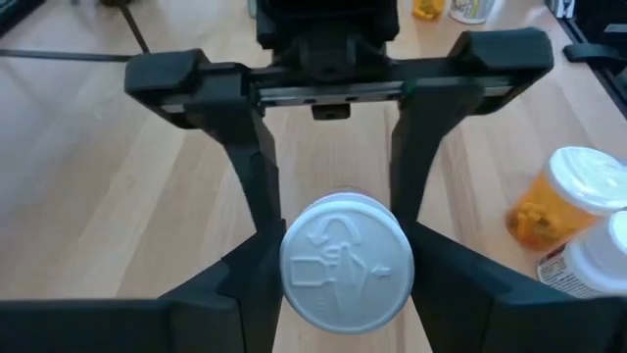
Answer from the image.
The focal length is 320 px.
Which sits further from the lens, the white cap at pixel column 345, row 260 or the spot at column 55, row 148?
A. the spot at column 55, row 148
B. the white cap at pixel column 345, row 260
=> A. the spot at column 55, row 148
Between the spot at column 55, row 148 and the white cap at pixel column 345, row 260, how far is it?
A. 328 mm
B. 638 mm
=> A. 328 mm
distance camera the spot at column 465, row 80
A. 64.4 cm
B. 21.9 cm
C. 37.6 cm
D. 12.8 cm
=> D. 12.8 cm
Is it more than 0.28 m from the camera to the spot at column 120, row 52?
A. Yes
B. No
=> A. Yes
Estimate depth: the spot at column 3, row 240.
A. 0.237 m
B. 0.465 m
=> A. 0.237 m
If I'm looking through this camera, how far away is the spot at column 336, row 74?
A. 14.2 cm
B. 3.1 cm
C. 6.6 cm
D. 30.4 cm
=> A. 14.2 cm
